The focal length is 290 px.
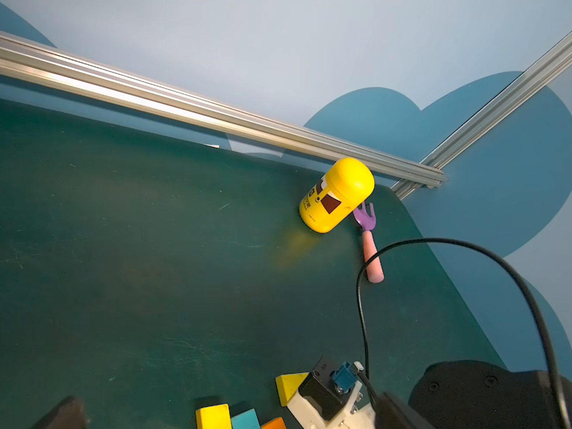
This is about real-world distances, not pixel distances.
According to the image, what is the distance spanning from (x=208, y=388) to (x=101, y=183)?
0.253 m

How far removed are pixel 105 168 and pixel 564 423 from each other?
16.58 inches

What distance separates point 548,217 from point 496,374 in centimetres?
57.5

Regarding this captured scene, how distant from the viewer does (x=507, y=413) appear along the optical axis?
16.5cm

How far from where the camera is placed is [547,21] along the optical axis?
58.1cm

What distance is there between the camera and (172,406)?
24.8cm

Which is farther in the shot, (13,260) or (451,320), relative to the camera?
(451,320)

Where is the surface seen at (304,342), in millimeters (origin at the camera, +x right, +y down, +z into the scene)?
(20, 152, 376)

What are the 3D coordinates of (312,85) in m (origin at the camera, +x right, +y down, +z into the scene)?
(0.037, -0.194, 0.498)

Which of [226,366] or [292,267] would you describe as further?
[292,267]

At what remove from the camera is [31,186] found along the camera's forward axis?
0.891ft

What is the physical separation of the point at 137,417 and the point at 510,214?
723mm

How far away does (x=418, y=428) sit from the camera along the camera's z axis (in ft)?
0.249

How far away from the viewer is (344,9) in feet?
1.401

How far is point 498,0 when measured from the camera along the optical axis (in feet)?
1.685

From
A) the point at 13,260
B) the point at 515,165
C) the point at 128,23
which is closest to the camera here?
the point at 13,260

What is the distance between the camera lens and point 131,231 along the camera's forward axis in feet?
1.031

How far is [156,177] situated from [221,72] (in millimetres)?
173

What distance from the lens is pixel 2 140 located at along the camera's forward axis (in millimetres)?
279

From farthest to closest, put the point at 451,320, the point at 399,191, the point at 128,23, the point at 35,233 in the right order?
the point at 399,191, the point at 451,320, the point at 128,23, the point at 35,233

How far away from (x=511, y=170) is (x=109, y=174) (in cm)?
73.2

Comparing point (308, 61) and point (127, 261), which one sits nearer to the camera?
point (127, 261)

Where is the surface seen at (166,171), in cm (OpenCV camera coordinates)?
(-17.2, -5.6, 39.3)
